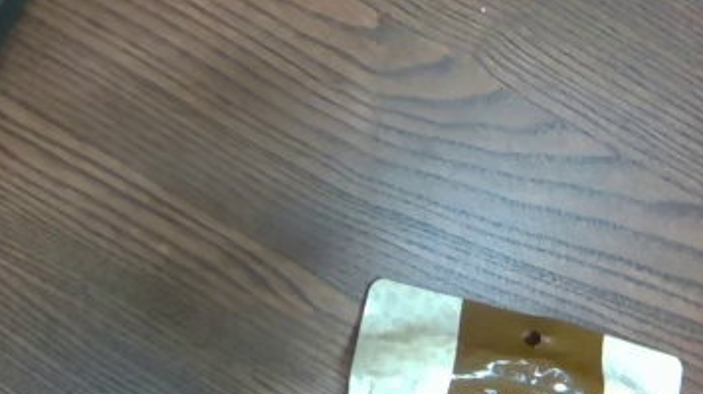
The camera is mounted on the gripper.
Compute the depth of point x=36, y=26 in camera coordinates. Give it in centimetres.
Approximately 29.4 centimetres.

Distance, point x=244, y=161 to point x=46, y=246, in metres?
Approximately 0.101 metres.

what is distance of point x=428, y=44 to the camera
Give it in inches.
Approximately 12.2 inches.

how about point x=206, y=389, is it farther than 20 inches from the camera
No.

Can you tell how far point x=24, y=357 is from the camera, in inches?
Approximately 11.4 inches.

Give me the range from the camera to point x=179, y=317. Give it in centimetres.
Approximately 29.6 centimetres.

